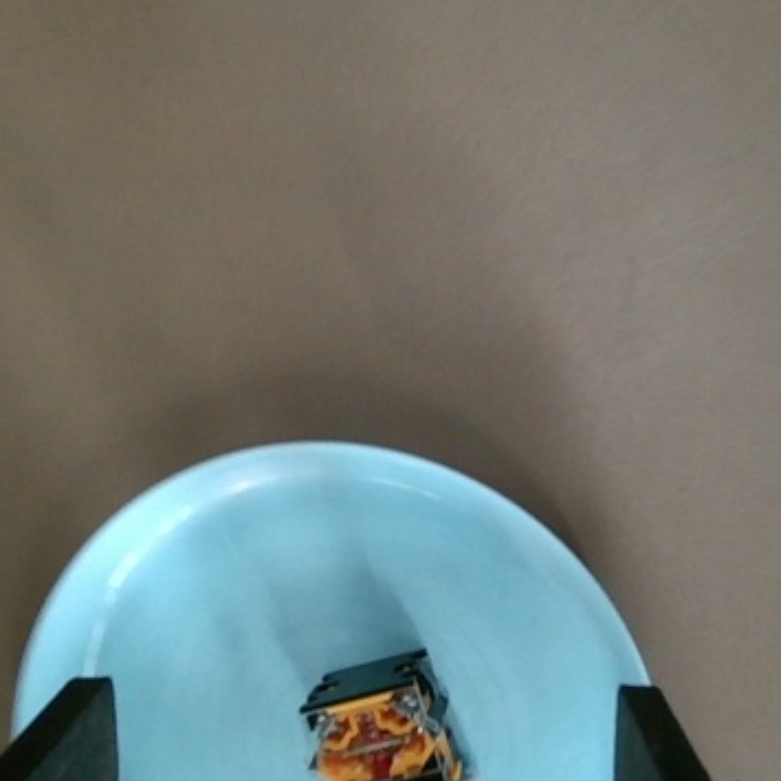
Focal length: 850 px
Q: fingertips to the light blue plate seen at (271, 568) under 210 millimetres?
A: yes
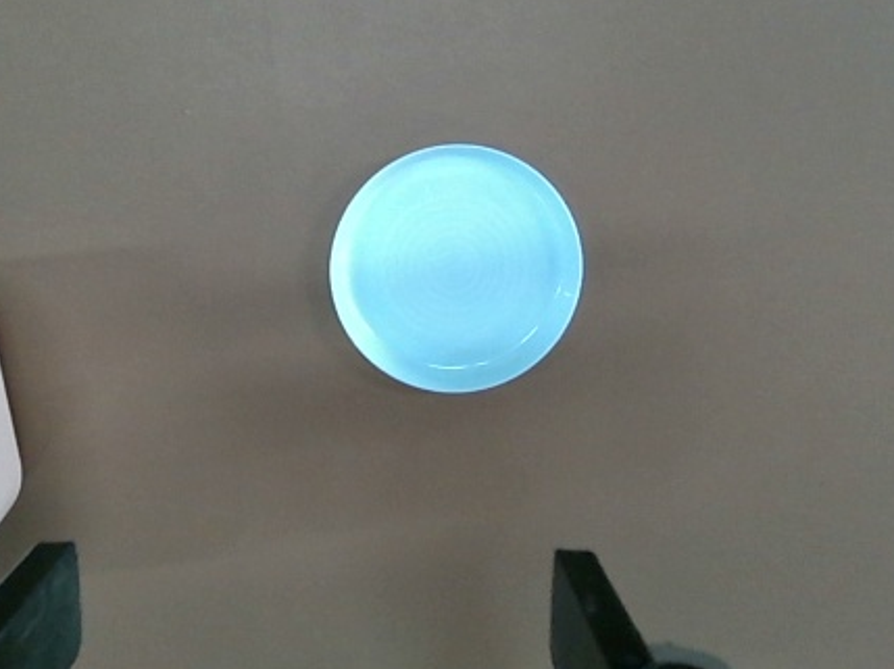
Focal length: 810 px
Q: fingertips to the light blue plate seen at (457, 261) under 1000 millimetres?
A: yes
